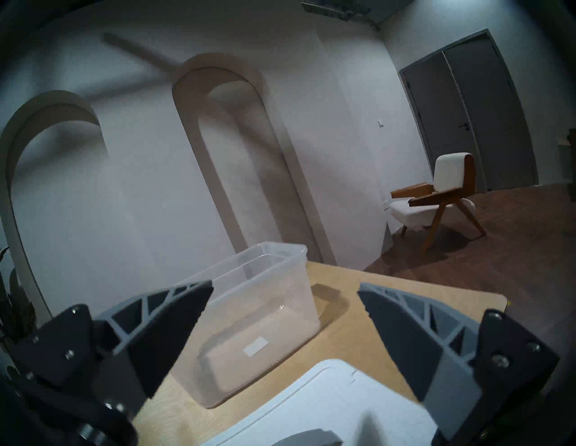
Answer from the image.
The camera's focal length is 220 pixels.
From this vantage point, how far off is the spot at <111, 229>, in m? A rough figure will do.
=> About 1.3 meters.
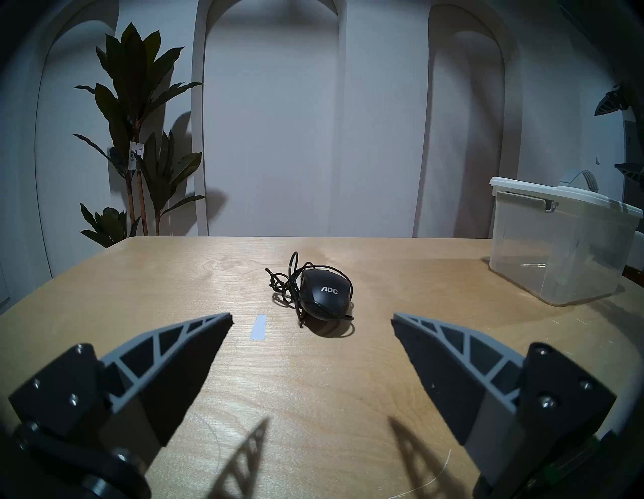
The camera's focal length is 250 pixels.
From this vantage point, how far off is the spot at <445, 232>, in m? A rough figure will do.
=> About 1.8 meters.
